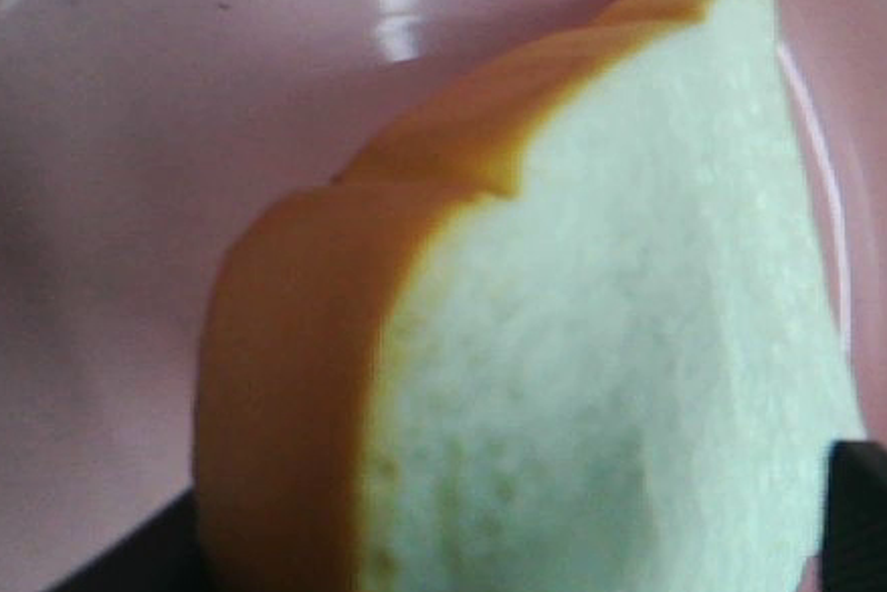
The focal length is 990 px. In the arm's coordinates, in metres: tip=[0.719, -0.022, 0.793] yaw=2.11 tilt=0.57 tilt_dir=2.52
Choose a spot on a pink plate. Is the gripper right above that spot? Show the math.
Pink plate: at (93, 118)
Spot straight below the gripper: (551, 517)
Error right in the image: about -0.041 m
Error up in the image: about 0.046 m
Image right, in the arm's axes = (cos(yaw), sin(yaw)) = (cos(2.11), sin(2.11)) = (-0.513, 0.858)
Image up, in the arm's axes = (-sin(yaw), cos(yaw)) = (-0.858, -0.513)
Move = error right * image right + error up * image up = -0.041 * (-0.513, 0.858) + 0.046 * (-0.858, -0.513) = (-0.018, -0.059) m
Goal = tip + move = (0.719, -0.022) + (-0.018, -0.059) = (0.701, -0.081) m
Length of the move = sqrt((-0.018)^2 + (-0.059)^2) = 0.062 m
Lined up (within 0.02 m)? 0.062 >= 0.02, so no
